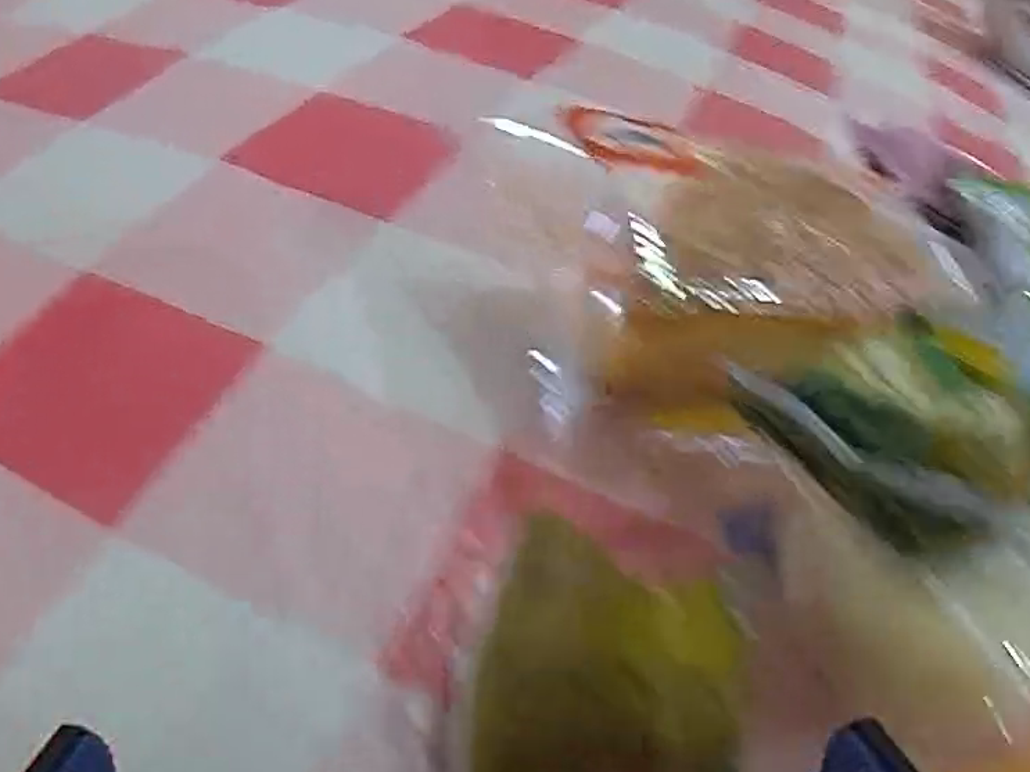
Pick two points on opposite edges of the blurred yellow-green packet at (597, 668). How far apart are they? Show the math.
Real span ~ 4.2 cm
Edge pixels: (468, 659), (747, 680)
Span in the image = sqrt((747 - 468)**2 + (680 - 659)**2) = 280 px
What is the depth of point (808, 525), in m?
0.14
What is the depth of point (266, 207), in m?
0.22
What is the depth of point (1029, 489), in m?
0.12
